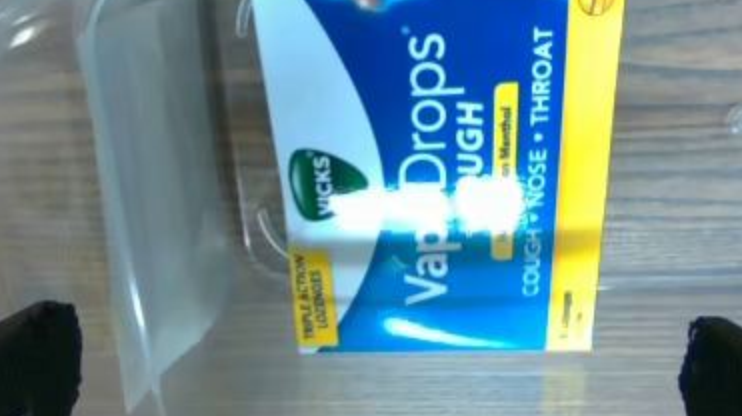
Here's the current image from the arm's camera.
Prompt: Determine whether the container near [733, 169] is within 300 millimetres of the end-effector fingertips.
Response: yes

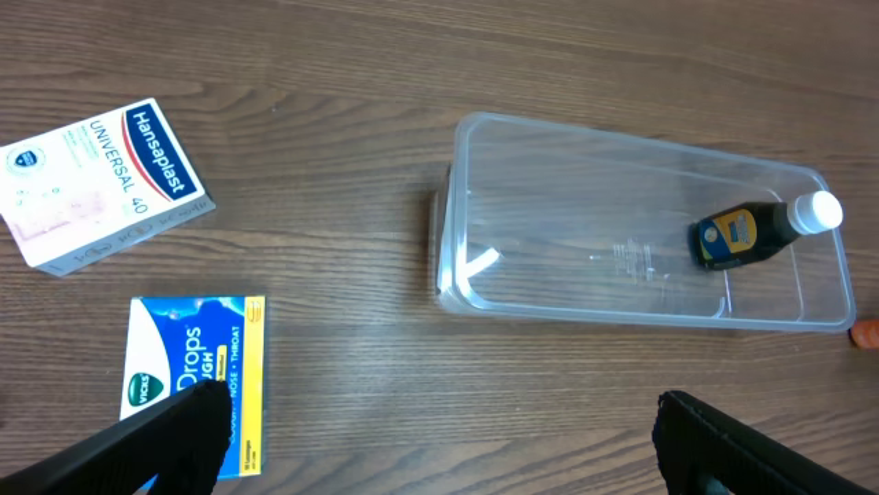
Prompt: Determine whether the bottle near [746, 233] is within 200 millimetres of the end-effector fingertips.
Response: no

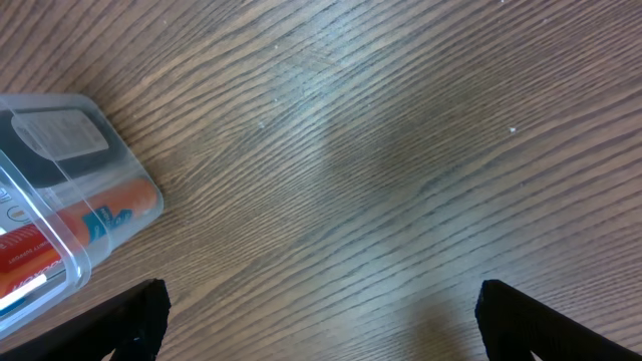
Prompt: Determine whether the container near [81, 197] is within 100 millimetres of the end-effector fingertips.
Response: no

